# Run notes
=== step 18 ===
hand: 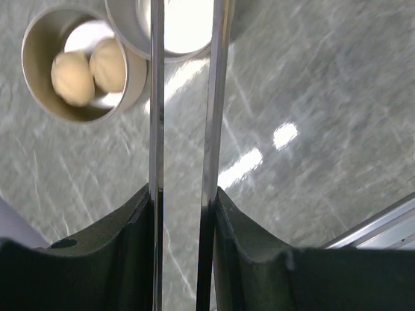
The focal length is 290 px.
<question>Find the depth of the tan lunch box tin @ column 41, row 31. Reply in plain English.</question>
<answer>It's about 28.6 cm away.</answer>
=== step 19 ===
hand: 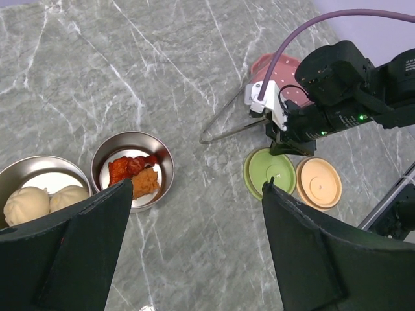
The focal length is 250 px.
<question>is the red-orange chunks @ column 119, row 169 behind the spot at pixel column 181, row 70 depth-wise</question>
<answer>no</answer>
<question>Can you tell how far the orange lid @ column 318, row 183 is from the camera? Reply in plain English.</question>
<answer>Looks like 52.7 cm.</answer>
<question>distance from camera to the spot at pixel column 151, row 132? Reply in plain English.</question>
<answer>Approximately 45.4 cm.</answer>
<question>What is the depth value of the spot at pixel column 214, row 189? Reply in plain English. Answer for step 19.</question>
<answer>It's about 45.9 cm away.</answer>
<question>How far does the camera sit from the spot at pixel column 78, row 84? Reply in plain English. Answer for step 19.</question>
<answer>Somewhere near 43.8 cm.</answer>
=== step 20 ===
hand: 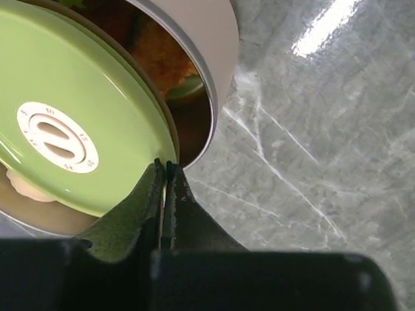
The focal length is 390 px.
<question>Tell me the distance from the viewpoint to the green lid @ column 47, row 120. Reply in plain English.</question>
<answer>It's 15.5 cm away.</answer>
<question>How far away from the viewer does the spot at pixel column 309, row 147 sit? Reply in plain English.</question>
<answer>Estimated at 25.1 cm.</answer>
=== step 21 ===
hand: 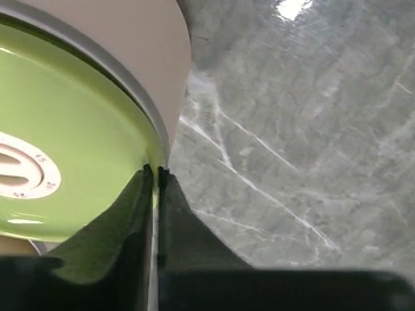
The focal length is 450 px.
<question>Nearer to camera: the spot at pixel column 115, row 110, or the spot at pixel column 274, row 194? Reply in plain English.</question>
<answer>The spot at pixel column 115, row 110, I think.</answer>
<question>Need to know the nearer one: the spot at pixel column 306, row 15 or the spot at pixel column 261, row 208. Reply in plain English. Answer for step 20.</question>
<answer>The closer one is the spot at pixel column 306, row 15.</answer>
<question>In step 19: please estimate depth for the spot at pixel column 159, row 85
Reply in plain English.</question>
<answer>Close to 49.0 cm.</answer>
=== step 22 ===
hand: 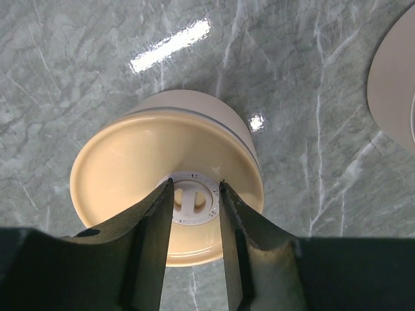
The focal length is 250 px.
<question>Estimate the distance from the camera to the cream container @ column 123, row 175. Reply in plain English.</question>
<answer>14.5 cm or so.</answer>
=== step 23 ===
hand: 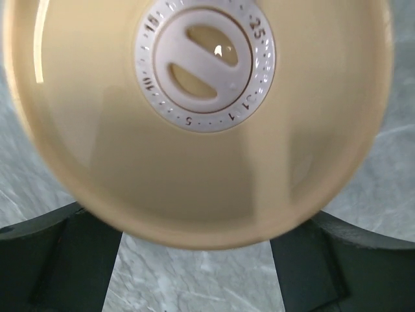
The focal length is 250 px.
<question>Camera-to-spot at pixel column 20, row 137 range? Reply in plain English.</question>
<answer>Estimated at 17.9 cm.</answer>
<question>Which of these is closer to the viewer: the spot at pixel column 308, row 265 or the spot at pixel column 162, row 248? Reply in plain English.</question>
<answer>Looks like the spot at pixel column 308, row 265.</answer>
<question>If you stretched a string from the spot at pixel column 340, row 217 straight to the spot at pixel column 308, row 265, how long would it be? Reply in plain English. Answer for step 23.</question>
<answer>Close to 9.9 cm.</answer>
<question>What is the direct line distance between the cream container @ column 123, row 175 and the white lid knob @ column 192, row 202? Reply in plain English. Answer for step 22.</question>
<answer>About 4.4 cm, straight-line.</answer>
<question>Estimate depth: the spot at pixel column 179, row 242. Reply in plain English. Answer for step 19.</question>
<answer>Estimated at 41.0 cm.</answer>
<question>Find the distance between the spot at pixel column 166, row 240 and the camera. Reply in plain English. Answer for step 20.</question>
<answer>Approximately 8.0 cm.</answer>
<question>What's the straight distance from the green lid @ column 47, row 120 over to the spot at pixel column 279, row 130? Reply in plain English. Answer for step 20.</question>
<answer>They're about 14.4 cm apart.</answer>
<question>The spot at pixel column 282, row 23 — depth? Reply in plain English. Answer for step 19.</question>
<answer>67.4 cm from the camera.</answer>
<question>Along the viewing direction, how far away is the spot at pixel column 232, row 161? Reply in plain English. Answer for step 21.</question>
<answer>I'd say 25.1 cm.</answer>
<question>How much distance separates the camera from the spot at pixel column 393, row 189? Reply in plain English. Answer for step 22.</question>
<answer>Depth: 22.2 cm.</answer>
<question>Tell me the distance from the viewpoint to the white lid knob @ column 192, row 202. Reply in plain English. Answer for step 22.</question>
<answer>The camera is 15.6 cm from the white lid knob @ column 192, row 202.</answer>
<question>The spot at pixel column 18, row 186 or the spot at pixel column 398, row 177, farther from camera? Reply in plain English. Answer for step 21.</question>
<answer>The farther one is the spot at pixel column 398, row 177.</answer>
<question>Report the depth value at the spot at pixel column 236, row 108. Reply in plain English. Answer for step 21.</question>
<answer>Close to 21.8 cm.</answer>
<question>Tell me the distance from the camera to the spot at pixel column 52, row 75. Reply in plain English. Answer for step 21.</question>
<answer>I'd estimate 11.4 cm.</answer>
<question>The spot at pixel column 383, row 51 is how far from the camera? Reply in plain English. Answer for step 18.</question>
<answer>29.8 cm, roughly.</answer>
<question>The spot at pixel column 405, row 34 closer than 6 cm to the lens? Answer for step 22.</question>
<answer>no</answer>
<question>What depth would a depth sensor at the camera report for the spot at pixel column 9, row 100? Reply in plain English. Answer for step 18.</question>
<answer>It's about 37.7 cm away.</answer>
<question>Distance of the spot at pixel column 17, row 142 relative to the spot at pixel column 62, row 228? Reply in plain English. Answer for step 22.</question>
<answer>approx 10.2 cm</answer>
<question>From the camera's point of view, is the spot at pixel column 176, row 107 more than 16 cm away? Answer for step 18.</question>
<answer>yes</answer>
